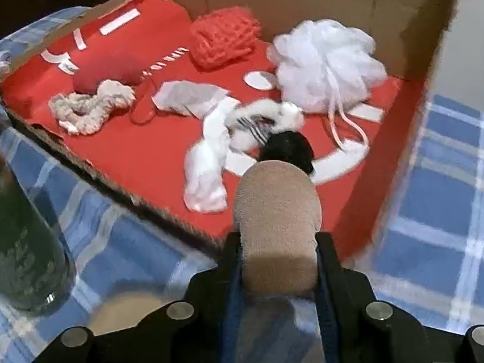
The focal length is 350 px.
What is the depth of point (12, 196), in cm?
13.4
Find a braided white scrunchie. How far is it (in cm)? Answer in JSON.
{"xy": [92, 107], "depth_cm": 28.5}
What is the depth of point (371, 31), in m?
0.329
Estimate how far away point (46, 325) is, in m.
0.158
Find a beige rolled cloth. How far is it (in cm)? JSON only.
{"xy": [278, 224], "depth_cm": 10.6}
